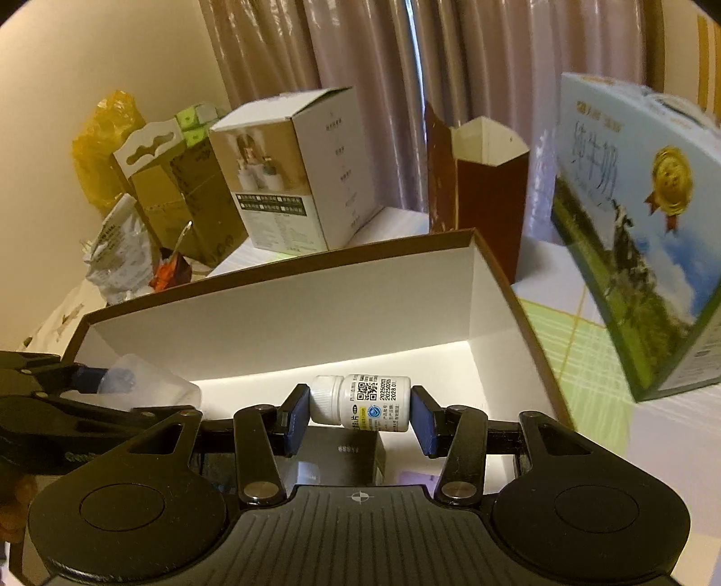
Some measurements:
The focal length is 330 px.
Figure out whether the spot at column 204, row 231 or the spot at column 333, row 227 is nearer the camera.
the spot at column 333, row 227
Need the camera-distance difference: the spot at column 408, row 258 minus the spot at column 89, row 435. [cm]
11.7 cm
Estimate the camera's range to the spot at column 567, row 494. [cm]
5.0 cm
